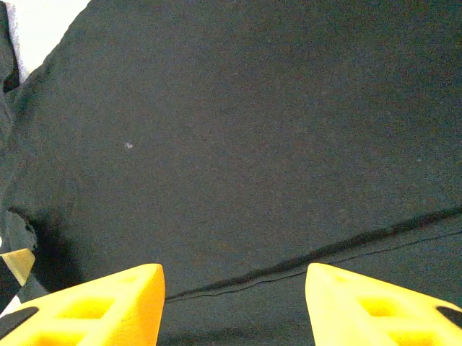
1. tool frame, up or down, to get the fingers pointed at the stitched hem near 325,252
Shift down.
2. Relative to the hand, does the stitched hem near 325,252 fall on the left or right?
Pretty sure it's right.
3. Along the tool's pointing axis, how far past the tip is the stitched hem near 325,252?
About 67 mm along the axis.
